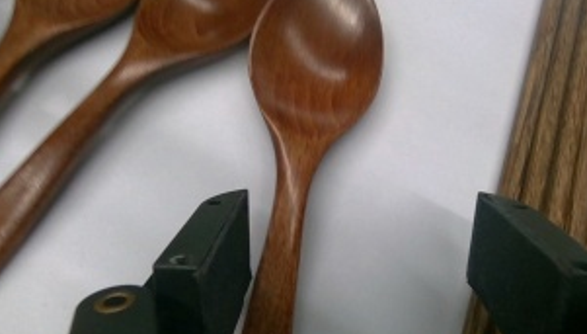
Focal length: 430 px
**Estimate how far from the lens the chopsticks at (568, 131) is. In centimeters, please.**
13.4 cm.

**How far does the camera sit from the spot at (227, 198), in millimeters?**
89 mm.

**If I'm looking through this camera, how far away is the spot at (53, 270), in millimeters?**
112 mm.

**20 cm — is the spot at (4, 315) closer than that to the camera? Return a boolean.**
True

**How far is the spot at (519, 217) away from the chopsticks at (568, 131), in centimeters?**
7.7 cm.

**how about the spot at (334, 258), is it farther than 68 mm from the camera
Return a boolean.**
True

